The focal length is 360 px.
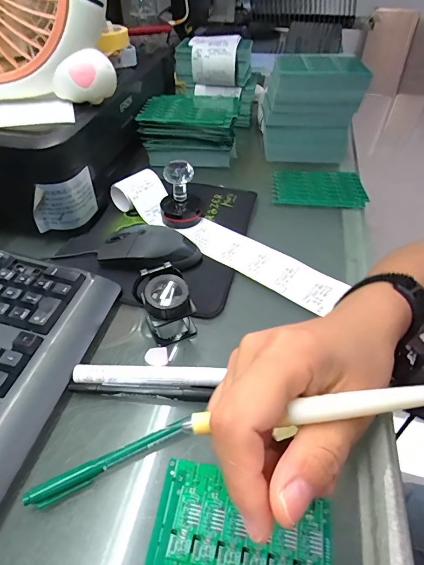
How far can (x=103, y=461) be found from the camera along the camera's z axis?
0.827 feet

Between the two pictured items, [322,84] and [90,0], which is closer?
[90,0]

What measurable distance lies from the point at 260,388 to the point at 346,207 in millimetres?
425

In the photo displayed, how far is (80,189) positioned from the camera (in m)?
0.426

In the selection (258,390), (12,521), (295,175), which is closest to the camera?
(258,390)

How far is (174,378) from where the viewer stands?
0.296 m

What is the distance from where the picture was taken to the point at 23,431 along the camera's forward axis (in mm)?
265

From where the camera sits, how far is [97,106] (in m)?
0.445

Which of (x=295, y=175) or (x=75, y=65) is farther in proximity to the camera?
(x=295, y=175)

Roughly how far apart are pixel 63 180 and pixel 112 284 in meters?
0.134

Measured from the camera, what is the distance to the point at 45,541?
226 millimetres

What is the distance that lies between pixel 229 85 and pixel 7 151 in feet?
1.408

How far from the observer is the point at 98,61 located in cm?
40.7

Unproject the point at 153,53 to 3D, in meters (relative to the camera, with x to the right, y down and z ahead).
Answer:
(-0.107, -0.417, 0.655)

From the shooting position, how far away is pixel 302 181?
0.548 m

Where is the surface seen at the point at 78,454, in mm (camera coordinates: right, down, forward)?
(-98, 126, 264)

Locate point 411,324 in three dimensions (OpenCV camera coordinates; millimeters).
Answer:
(129, 27, 232)

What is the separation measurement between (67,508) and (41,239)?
319 millimetres

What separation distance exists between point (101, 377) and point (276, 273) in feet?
0.696

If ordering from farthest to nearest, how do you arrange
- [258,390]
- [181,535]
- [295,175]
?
[295,175], [181,535], [258,390]

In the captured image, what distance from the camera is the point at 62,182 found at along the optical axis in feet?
1.317

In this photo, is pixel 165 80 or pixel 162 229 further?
pixel 165 80

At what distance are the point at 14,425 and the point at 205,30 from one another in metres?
1.317
